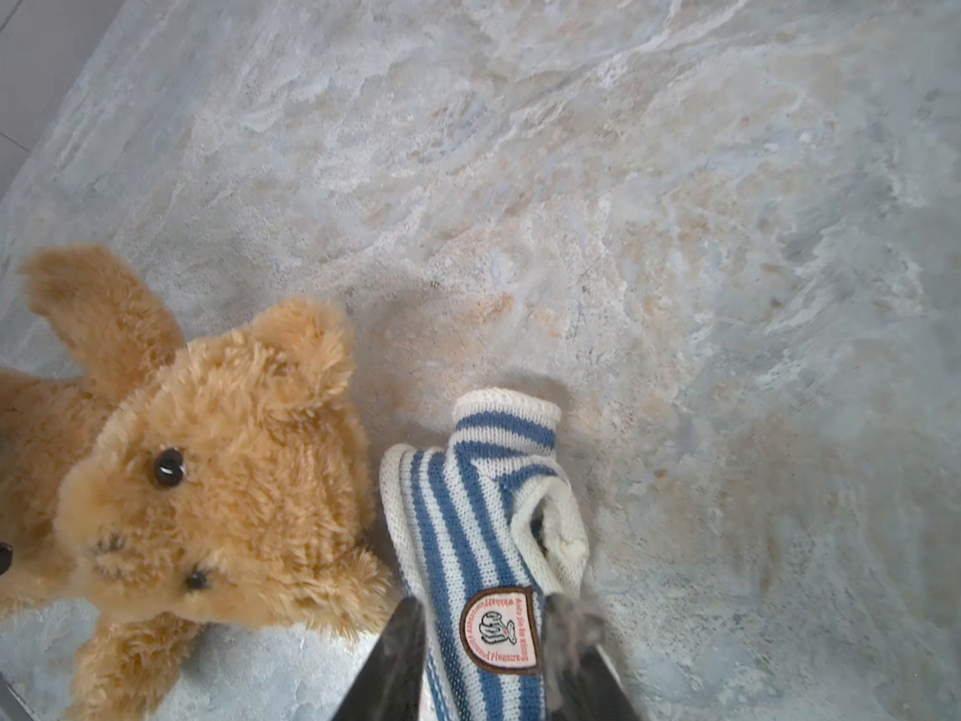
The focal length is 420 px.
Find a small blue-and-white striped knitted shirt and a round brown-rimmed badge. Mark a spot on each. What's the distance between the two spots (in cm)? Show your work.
Small blue-and-white striped knitted shirt: at (465, 492), depth ≈ 18.9 cm
Round brown-rimmed badge: at (499, 634), depth ≈ 18.2 cm
Offset across the image ≈ 5.6 cm
Depth offset = 18.9 - 18.2 = 0.7 cm
Total distance = √(offset across the image² + depth offset²) = √(5.6² + 0.7²) = 5.6 cm
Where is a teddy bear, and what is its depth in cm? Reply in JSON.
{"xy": [172, 489], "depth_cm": 16.0}
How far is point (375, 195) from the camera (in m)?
0.294
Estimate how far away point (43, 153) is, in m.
0.443
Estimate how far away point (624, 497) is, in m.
0.198
